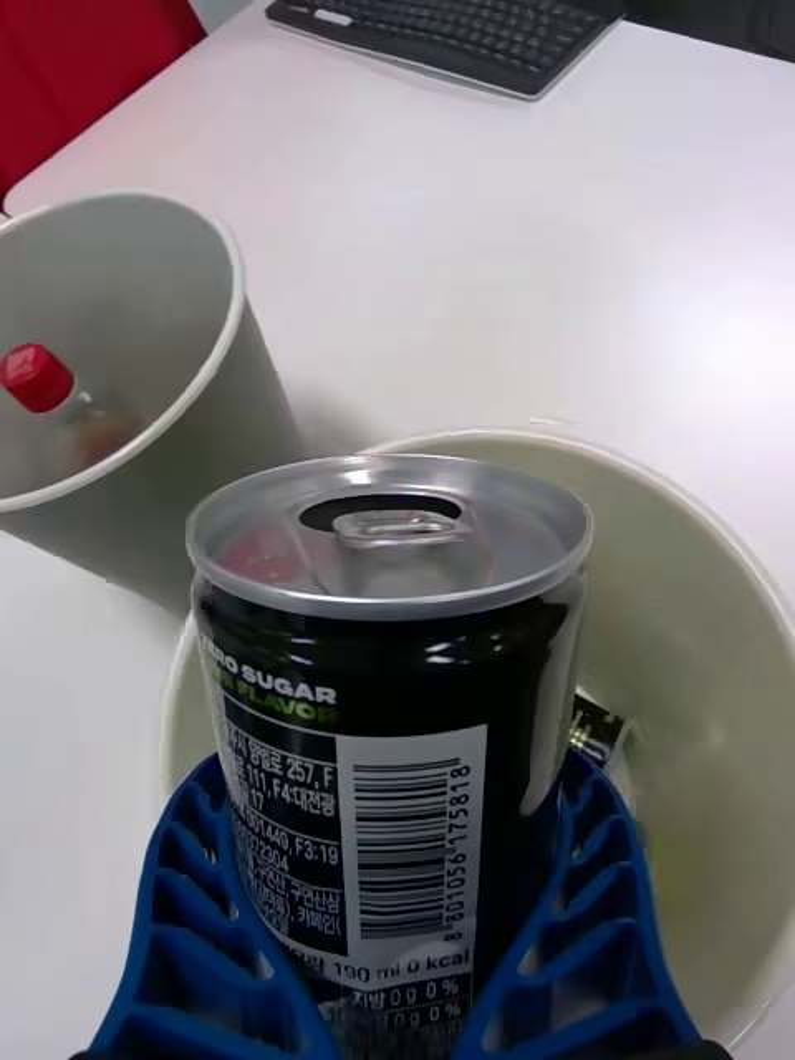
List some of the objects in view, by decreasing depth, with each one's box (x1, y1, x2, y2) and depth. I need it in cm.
- red chair: [0, 0, 205, 202], 81.9 cm
- black keyboard: [267, 0, 623, 98], 71.0 cm
- white trash bin: [0, 192, 303, 613], 41.4 cm
- plastic bottle: [0, 343, 144, 480], 37.4 cm
- white trash bin: [161, 429, 795, 1045], 26.1 cm

